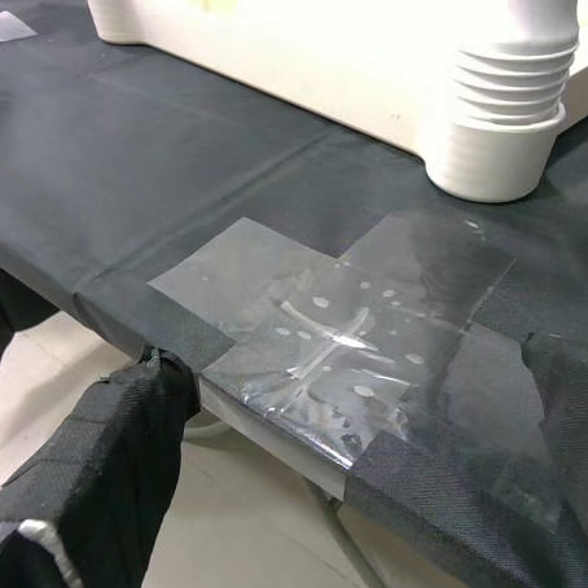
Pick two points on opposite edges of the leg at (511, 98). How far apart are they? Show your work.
True size: about 5.9 cm
Endpoints: (433, 85), (563, 107)
Size in the image = sqrt((563 - 433)^2 + (107 - 85)^2) = 132 px
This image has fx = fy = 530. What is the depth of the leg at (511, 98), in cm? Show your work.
Depth = focal length * true size / size in the image = 530 * 5.9 / 132 = 23.7 cm
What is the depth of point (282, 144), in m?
0.303
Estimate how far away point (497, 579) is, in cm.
15.0
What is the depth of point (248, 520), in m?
0.838
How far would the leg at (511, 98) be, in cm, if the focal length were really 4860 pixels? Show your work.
Depth = focal length * true size / size in the image = 4860 * 5.9 / 132 = 217.2 cm
